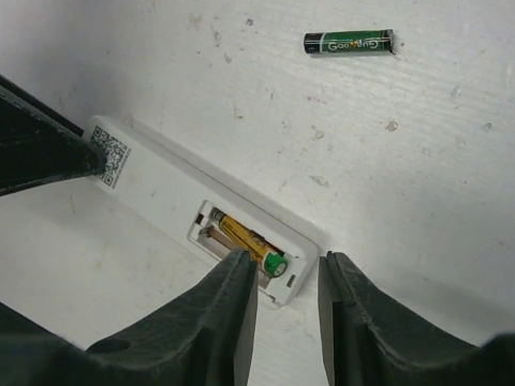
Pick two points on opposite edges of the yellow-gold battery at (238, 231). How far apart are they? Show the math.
Real size ≈ 4.9 cm
Edges: (214, 208), (284, 273)
Apparent size = sqrt((284 - 214)^2 + (273 - 208)^2) = 96 px
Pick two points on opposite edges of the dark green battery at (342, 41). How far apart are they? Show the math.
Real size ≈ 4.3 cm
Edges: (304, 42), (393, 41)
Apparent size = sqrt((393 - 304)^2 + (42 - 41)^2) = 89 px
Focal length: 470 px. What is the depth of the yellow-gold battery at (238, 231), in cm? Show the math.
Distance from the camera = focal length * real size / apparent size = 470 * 4.9 / 96 = 24.0 cm
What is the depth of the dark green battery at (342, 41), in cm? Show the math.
Distance from the camera = focal length * real size / apparent size = 470 * 4.3 / 89 = 22.7 cm
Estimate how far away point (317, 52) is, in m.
0.230
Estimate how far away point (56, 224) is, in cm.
29.7
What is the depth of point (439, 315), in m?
0.223
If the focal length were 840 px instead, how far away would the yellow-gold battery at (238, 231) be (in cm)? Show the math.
Distance from the camera = focal length * real size / apparent size = 840 * 4.9 / 96 = 42.9 cm
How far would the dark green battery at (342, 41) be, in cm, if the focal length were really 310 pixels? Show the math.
Distance from the camera = focal length * real size / apparent size = 310 * 4.3 / 89 = 15.0 cm
